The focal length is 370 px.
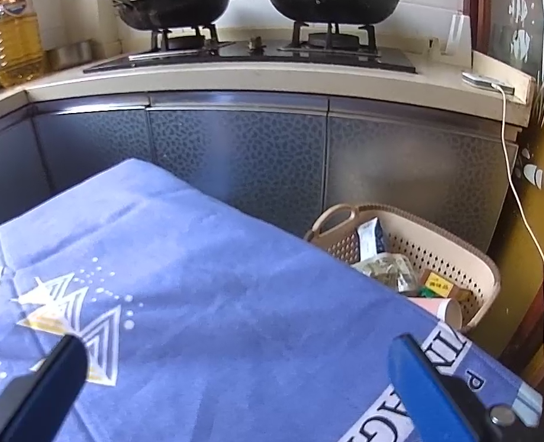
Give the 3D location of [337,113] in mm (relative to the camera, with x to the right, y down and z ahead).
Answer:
(117, -190, 626)

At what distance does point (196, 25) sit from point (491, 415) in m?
0.960

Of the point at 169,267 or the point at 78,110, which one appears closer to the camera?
the point at 169,267

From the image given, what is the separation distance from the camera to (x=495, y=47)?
705 mm

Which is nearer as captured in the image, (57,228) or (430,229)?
(57,228)

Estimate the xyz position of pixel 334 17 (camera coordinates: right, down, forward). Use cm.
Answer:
(14.0, -43.3, 68.7)

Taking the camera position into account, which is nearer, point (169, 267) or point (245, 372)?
point (245, 372)

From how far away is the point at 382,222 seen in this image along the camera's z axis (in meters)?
0.639

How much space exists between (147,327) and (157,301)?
27 millimetres

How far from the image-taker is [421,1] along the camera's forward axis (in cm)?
87.7

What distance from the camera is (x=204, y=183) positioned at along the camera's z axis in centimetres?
77.6

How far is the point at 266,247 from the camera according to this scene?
348 millimetres

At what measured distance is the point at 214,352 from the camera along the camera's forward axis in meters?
0.259

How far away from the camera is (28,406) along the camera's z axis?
65mm

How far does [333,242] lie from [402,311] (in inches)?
12.61

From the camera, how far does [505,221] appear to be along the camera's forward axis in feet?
2.091

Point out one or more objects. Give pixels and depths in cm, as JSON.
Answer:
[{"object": "blue tablecloth", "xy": [202, 341], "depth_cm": 26.6}, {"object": "kitchen counter", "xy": [231, 84], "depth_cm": 62.9}]

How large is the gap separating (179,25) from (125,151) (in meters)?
0.346
